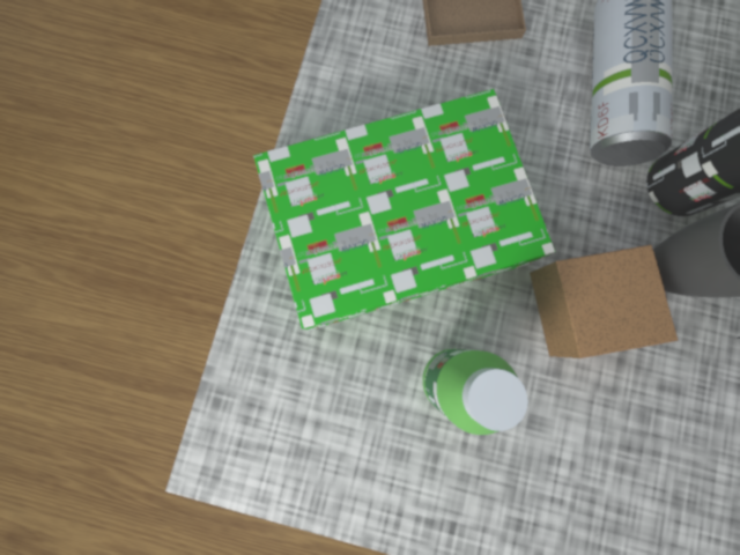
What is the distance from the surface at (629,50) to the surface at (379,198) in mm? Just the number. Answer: 215
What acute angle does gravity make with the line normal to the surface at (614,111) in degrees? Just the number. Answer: 53
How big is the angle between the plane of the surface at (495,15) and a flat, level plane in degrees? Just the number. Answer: 0
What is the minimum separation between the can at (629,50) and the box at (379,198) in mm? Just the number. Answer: 67
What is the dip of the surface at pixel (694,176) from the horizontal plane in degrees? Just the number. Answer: 90
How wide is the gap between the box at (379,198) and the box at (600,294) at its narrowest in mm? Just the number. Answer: 6
